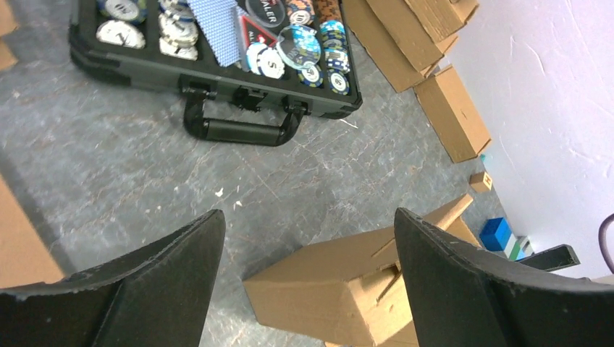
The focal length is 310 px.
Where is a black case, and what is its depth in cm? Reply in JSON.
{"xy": [122, 65], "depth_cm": 27.9}
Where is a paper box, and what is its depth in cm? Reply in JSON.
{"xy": [423, 50], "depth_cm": 51.4}
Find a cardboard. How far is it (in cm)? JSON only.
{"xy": [28, 265], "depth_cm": 22.7}
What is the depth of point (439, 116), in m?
0.617
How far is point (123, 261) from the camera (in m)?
0.084
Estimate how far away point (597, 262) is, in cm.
65.5
